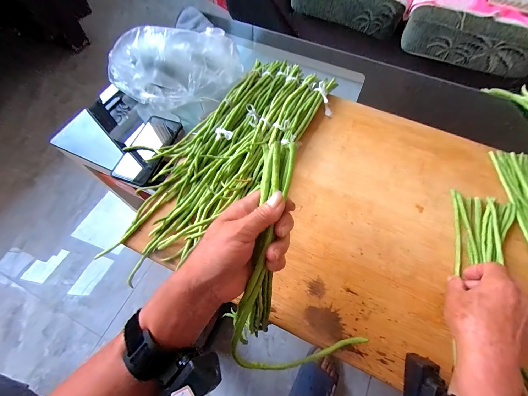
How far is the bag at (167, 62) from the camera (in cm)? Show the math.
Edge pixels: (108, 67), (244, 72)
Actual size ≈ 30.2 cm
Apparent size = sqrt((244 - 108)^2 + (72 - 67)^2) = 136 px
Focal length ≈ 240 px
Depth = focal length * actual size / apparent size = 240 * 30.2 / 136 = 53.3 cm
